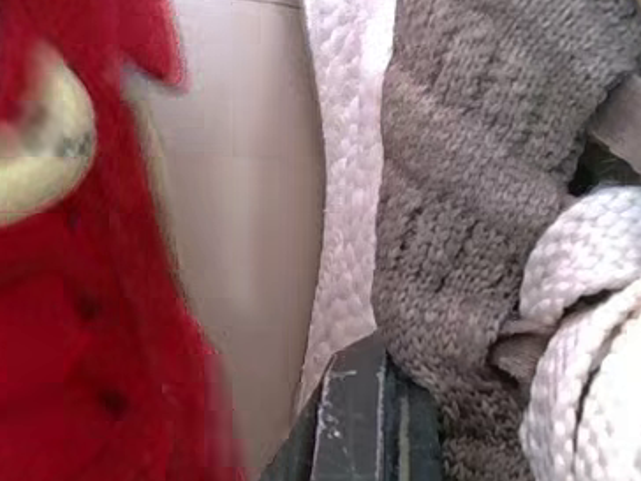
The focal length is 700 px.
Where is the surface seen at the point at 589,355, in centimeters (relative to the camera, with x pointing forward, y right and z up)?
(6.2, 2.5, -1.1)

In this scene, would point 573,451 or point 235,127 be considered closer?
point 573,451

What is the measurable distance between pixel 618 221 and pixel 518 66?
0.020 metres

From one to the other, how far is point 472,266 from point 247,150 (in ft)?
0.222

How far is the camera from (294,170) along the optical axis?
136mm

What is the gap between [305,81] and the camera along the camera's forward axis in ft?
0.470

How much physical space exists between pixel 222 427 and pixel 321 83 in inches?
2.64

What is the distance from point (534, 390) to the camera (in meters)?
0.065

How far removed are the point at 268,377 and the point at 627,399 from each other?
2.87 inches

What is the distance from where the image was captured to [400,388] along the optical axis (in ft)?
0.258

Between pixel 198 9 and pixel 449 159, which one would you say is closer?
pixel 449 159

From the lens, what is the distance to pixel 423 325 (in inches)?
3.10

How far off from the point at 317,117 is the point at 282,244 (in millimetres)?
29

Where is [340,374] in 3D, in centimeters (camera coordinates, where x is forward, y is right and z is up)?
(7.9, 0.2, -1.5)

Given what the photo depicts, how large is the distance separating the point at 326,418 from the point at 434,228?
0.97 inches

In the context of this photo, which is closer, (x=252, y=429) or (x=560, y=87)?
(x=560, y=87)

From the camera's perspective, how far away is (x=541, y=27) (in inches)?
2.90

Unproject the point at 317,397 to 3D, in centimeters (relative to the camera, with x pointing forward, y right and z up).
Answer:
(7.7, 0.0, -1.8)

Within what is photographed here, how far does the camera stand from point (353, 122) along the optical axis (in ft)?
0.411

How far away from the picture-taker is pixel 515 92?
75 mm

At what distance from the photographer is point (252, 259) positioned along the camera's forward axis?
12.6 cm
